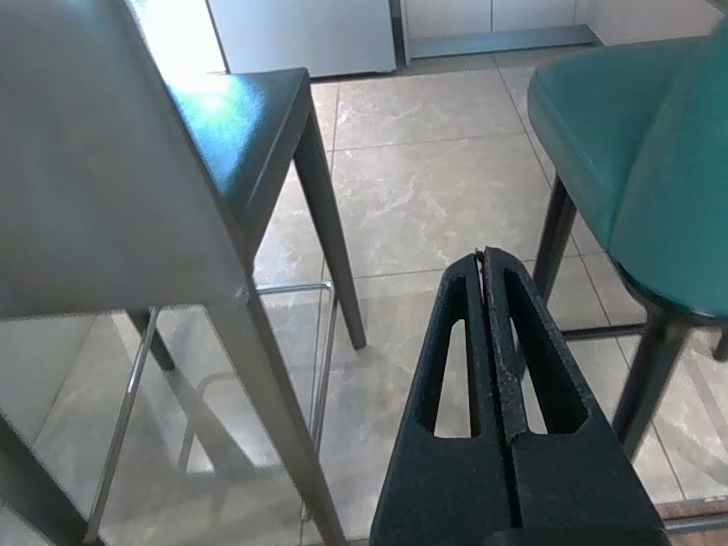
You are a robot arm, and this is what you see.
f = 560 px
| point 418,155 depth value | 1.6 metres |
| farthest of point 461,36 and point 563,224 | point 461,36 |
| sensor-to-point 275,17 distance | 2.0 metres |
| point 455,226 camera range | 1.4 metres |
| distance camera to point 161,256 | 0.5 metres |
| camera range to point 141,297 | 0.5 metres |
